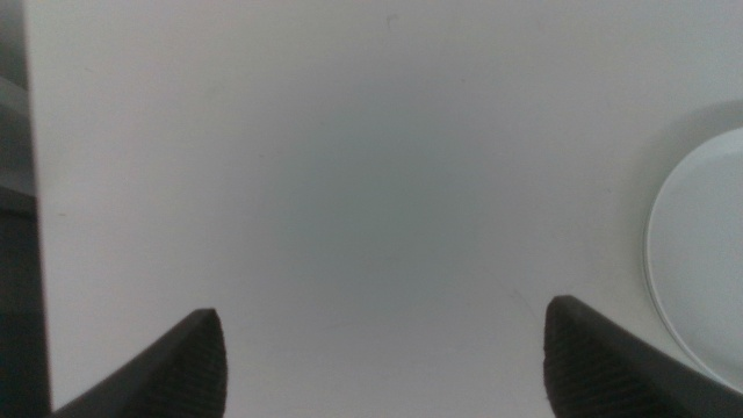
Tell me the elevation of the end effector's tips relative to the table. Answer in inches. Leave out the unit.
9.9
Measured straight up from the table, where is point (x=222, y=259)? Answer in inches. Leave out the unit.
0.0
